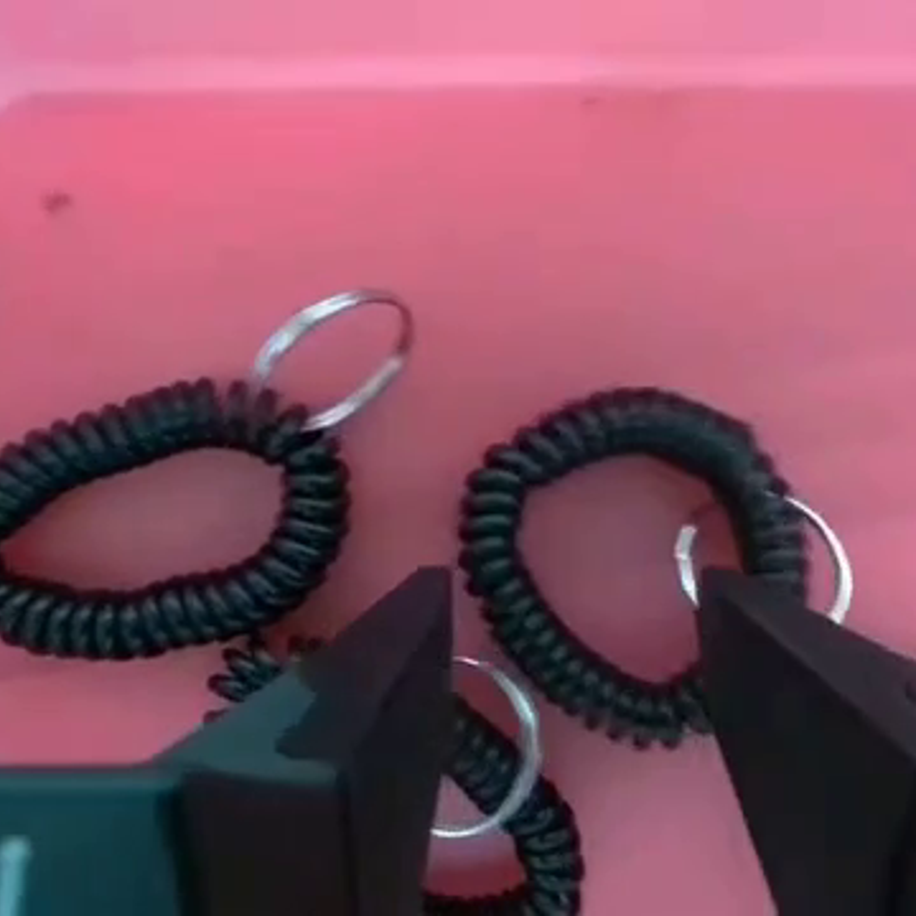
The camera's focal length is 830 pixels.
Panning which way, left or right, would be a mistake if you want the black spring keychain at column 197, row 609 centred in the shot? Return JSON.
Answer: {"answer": "right"}
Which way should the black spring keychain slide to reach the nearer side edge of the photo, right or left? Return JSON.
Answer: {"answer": "left"}
